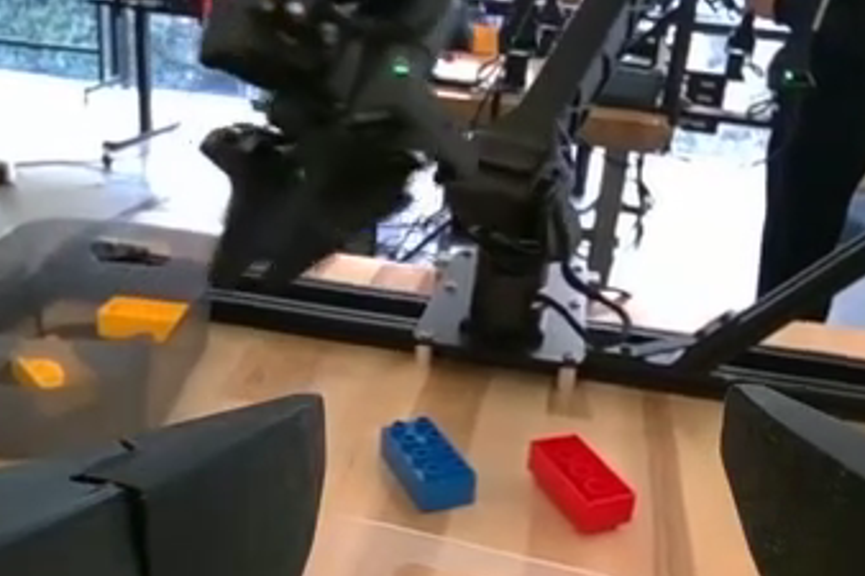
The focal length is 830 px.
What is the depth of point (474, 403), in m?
0.577
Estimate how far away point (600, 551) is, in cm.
44.2
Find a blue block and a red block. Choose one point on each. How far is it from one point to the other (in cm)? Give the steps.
Blue block: at (428, 467), depth ≈ 46.8 cm
Red block: at (577, 480), depth ≈ 47.2 cm
Gap in the image plane ≈ 8.5 cm
Depth gap = 47.2 − 46.8 = 0.4 cm
Distance = √(gap in the image plane² + depth gap²) = √(8.5² + 0.4²) = 8.5 cm
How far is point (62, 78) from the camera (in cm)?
461.0
